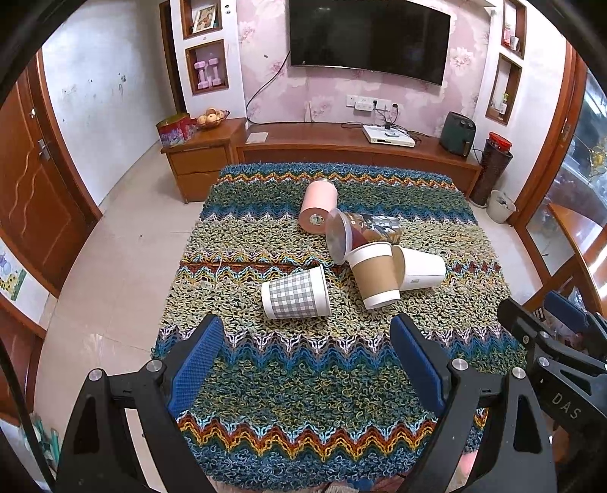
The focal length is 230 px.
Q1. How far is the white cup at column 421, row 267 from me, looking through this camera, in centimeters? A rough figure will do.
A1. ~31 cm

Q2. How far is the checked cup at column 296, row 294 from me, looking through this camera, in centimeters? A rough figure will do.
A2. ~28 cm

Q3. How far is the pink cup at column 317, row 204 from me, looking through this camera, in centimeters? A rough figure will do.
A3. ~39 cm

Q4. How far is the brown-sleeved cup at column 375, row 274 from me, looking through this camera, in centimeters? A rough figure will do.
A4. ~30 cm

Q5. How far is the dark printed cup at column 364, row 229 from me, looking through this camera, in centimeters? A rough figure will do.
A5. ~34 cm

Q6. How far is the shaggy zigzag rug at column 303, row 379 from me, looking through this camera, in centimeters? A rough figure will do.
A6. ~27 cm

